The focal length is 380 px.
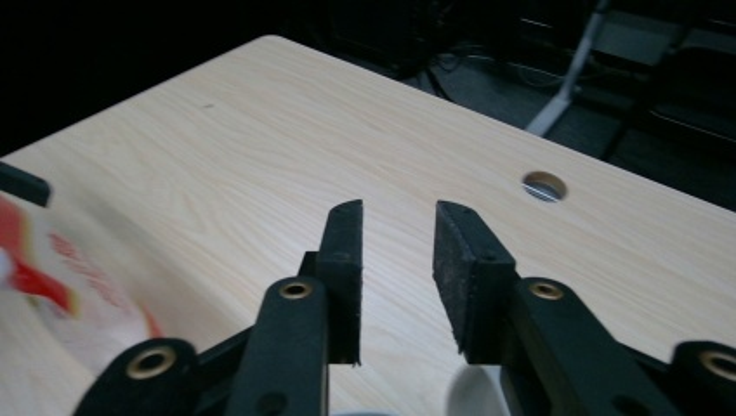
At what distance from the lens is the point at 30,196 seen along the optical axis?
29.6 cm

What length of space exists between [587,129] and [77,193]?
1.545m

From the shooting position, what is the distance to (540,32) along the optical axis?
1748mm

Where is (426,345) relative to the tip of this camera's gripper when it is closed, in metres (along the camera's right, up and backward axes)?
(0.039, -0.106, -0.194)

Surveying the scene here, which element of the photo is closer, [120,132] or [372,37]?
[120,132]

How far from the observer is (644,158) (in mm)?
1362

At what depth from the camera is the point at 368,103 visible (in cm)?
53.4

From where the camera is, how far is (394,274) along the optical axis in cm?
35.1

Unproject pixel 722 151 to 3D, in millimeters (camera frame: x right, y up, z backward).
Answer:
(782, 123, -825)

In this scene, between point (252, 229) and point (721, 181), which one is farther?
point (721, 181)

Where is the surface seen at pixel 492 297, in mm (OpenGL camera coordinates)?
(25, -18, -75)

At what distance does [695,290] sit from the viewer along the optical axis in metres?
0.338

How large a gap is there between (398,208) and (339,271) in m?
0.333

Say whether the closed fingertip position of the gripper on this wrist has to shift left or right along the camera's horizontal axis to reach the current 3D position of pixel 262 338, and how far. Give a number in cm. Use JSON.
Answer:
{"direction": "left", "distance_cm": 2.5}

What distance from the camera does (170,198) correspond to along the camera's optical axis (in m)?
0.417

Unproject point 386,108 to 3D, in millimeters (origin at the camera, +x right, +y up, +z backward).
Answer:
(26, 139, -526)

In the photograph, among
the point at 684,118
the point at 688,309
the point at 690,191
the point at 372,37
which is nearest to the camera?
the point at 688,309

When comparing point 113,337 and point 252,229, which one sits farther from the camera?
point 252,229

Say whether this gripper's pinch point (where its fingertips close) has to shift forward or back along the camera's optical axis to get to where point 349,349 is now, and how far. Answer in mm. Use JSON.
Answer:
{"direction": "back", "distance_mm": 33}

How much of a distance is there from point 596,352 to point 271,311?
5.0cm

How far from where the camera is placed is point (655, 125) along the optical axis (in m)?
0.883

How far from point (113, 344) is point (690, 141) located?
3.644 ft

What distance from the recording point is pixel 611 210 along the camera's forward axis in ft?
1.312

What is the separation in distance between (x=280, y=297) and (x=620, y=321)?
35.2 cm

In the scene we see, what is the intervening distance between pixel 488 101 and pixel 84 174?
1.431 meters

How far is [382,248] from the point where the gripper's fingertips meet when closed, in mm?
260

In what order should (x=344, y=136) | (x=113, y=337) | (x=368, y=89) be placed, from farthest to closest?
(x=368, y=89) → (x=344, y=136) → (x=113, y=337)
